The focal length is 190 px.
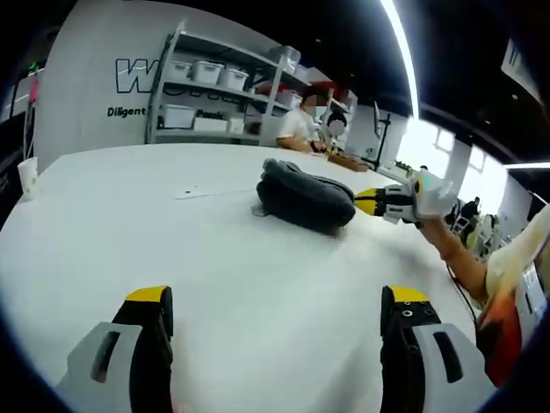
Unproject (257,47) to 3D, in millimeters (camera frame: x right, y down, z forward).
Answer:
(-275, -2503, 2147)

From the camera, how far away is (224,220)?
0.286 metres

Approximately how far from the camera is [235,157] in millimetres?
697

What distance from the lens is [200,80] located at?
1500 mm

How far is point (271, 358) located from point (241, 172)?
0.485 meters

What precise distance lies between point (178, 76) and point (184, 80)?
0.192 m

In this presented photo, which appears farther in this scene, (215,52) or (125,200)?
(215,52)

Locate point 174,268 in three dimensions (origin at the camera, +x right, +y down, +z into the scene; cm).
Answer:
(-10.8, 6.6, 17.2)

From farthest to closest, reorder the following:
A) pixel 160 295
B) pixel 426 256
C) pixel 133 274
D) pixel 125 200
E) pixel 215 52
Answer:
pixel 215 52 > pixel 426 256 > pixel 125 200 > pixel 133 274 > pixel 160 295

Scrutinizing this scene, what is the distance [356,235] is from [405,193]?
0.130 meters

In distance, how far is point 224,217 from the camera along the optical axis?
29.2 centimetres

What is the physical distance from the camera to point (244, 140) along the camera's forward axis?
2853 mm

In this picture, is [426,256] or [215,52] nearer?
[426,256]

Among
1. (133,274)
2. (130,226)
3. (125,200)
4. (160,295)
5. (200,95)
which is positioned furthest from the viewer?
(200,95)

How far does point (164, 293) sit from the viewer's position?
8.6 cm

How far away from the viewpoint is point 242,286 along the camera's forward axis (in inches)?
7.00

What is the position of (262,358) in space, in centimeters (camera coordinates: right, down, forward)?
(-1.0, 12.0, 11.1)

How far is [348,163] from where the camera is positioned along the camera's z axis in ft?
4.123

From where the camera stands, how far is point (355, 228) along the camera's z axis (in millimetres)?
370

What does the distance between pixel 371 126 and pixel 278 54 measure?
366.6cm

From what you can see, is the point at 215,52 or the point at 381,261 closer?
the point at 381,261

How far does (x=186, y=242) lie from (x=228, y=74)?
2.142 meters

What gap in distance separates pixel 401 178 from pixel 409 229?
2.543 m
